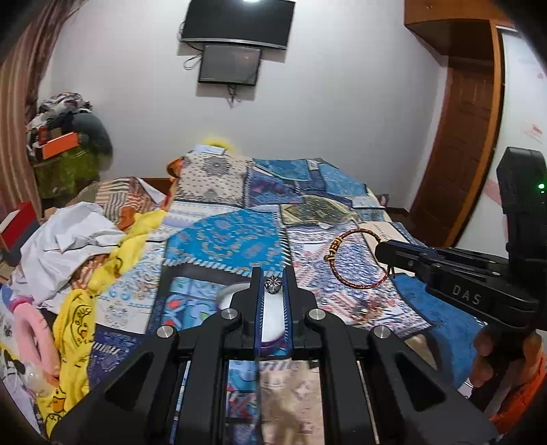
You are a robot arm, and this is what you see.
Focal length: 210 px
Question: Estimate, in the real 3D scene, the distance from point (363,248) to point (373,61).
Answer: 5.8 ft.

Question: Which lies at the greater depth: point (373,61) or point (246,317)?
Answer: Point (373,61).

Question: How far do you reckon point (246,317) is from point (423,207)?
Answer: 7.9 ft.

